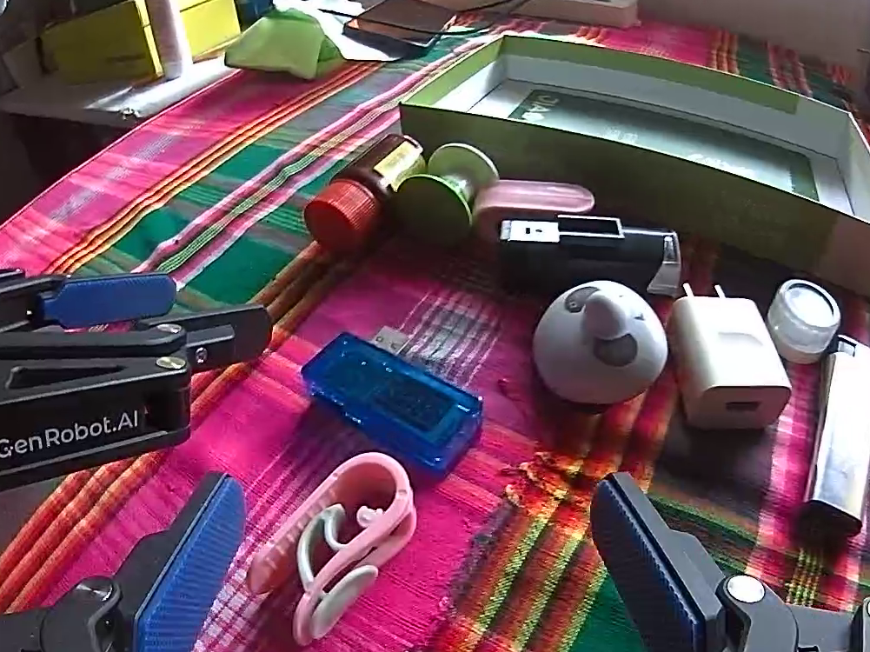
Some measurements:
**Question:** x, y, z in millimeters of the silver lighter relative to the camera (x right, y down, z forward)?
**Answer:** (135, 30, 126)

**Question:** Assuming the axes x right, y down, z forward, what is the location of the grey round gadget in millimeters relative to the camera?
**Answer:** (55, 1, 151)

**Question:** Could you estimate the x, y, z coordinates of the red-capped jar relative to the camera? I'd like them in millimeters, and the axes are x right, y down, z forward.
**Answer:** (-22, -57, 204)

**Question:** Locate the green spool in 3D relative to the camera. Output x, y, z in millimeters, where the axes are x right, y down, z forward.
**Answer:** (13, -57, 194)

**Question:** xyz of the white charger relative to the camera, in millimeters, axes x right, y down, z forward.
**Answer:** (93, 7, 138)

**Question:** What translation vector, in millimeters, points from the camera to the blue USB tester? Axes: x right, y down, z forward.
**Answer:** (-6, 17, 151)

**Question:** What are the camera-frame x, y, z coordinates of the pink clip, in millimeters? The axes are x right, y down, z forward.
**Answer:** (-17, 50, 127)

